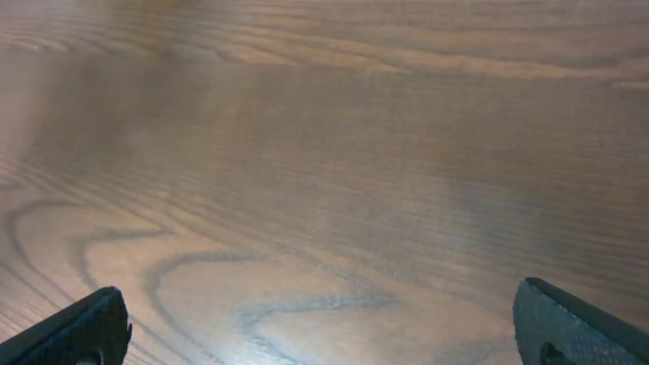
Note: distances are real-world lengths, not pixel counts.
Prompt: How far does point <233, 69> sit from point <597, 236>? Answer in a sentence.
Response: That's roughly 33.1 cm.

Prompt: Taking 90 cm as the threshold, is point <233, 69> beyond it from the camera?
Response: No.

Prompt: Checking: how far is point <312, 236> from my camera right now? Tell me briefly.
Response: Around 30.3 cm.

